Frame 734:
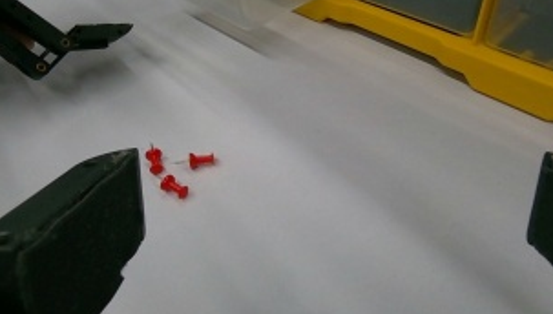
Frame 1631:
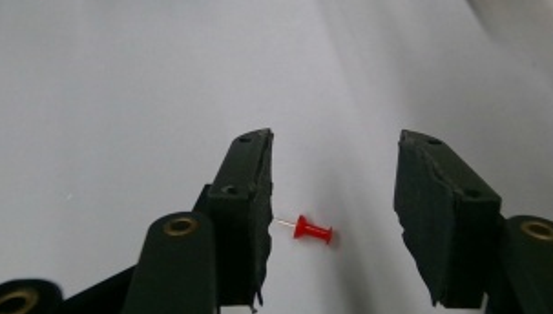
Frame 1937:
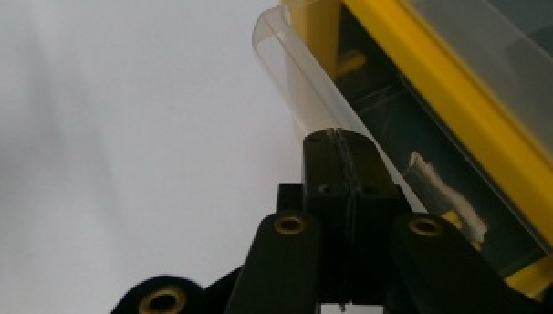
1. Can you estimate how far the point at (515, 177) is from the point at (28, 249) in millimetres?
224mm
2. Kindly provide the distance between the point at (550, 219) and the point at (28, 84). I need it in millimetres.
289mm
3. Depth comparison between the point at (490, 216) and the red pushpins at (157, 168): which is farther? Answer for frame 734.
the red pushpins at (157, 168)
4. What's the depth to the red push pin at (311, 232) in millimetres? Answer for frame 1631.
144mm
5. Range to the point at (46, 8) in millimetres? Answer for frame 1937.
292mm
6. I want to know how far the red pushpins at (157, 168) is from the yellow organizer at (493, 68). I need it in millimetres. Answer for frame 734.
205mm
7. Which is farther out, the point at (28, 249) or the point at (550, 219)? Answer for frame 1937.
the point at (28, 249)
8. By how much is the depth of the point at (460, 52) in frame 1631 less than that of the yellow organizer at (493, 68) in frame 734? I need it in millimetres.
66mm
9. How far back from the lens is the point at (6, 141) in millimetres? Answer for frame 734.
257mm
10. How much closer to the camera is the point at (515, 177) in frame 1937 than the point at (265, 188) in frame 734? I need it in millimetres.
119mm
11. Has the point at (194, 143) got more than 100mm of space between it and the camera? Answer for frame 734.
yes
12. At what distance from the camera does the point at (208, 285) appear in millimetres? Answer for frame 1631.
57mm
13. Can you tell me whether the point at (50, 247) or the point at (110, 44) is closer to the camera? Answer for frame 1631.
the point at (50, 247)
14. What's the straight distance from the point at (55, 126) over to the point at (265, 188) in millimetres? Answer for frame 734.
153mm
